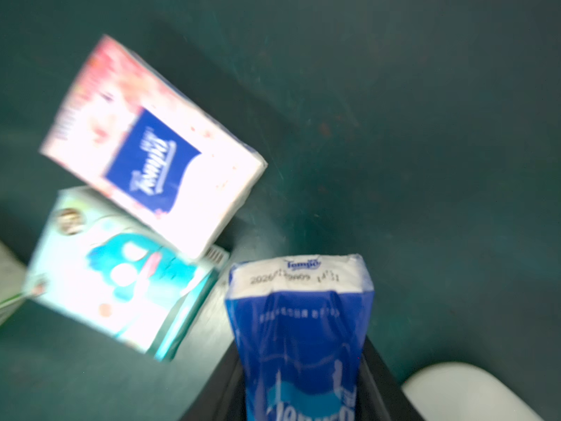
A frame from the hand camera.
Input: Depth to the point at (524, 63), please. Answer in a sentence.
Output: The point at (524, 63) sits 12.1 cm from the camera.
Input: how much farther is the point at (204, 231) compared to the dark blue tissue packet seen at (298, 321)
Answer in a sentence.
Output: The depth of the point at (204, 231) exceeds that of the dark blue tissue packet seen at (298, 321) by 4.6 cm.
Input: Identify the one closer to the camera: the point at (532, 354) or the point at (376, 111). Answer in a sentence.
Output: Comparing the point at (532, 354) and the point at (376, 111), the smaller distance from the camera belongs to the point at (376, 111).
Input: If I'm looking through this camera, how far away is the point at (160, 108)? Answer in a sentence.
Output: The distance between the lens and the point at (160, 108) is 10.0 cm.
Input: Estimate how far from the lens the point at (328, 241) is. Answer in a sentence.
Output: The point at (328, 241) appears at a camera distance of 14.0 cm.
